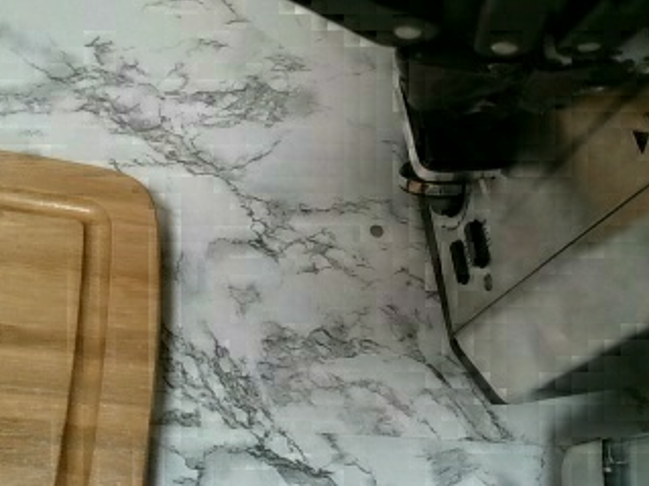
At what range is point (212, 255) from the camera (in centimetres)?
25.8

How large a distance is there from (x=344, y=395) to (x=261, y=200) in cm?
9.0

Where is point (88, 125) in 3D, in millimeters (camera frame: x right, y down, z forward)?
(-100, -50, 273)

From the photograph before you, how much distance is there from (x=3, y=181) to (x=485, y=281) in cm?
17.6

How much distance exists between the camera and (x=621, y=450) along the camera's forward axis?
18.4 centimetres

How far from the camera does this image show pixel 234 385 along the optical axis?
23.9cm

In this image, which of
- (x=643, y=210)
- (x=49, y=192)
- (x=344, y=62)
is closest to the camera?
(x=643, y=210)

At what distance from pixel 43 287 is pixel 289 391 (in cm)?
9.5

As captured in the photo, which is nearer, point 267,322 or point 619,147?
point 619,147

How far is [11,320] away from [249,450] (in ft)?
0.30

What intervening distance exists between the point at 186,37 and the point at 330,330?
15.6 cm

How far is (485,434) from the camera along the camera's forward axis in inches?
9.66

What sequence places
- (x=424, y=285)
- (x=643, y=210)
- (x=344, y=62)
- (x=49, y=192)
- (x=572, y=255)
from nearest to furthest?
(x=643, y=210) < (x=572, y=255) < (x=49, y=192) < (x=424, y=285) < (x=344, y=62)

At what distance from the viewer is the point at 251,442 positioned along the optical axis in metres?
0.23

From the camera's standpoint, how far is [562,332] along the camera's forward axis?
0.18 meters

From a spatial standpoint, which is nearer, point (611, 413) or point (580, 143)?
point (580, 143)

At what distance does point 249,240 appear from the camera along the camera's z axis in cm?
26.3

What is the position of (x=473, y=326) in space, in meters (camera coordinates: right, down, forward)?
(0.051, 0.029, 0.214)

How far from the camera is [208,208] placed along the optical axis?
0.27 meters

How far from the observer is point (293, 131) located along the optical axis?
0.947ft

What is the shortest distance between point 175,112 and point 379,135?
9.3 centimetres

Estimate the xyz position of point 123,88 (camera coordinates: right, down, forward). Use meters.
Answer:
(-0.089, -0.068, 0.283)
